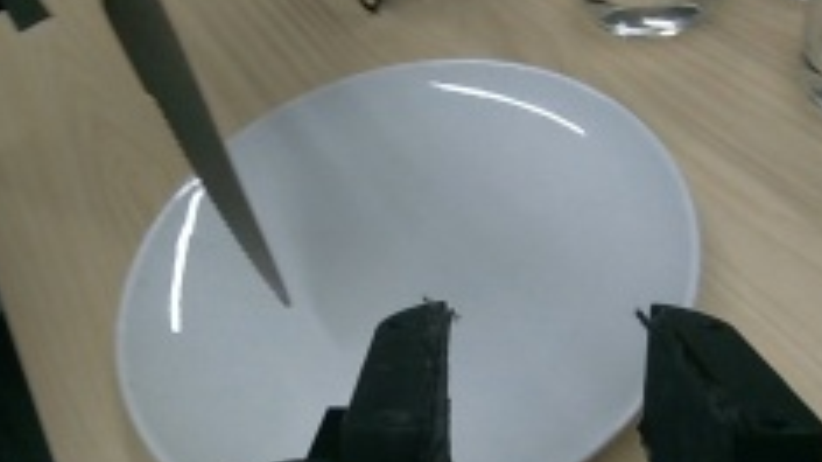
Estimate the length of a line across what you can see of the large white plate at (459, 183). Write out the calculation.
Actual span ~ 19.9 cm
Edges: (131, 271), (690, 302)
Span in the image = sqrt((690 - 131)**2 + (302 - 271)**2) = 560 px
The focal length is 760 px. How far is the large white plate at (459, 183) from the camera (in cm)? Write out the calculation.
Depth = focal length * actual span / span in the image = 760 * 19.9 / 560 = 27.0 cm
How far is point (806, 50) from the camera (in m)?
0.30
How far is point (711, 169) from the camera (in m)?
0.29
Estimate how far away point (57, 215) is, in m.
0.34
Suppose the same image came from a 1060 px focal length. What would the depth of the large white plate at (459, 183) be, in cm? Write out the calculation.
Depth = focal length * actual span / span in the image = 1060 * 19.9 / 560 = 37.7 cm
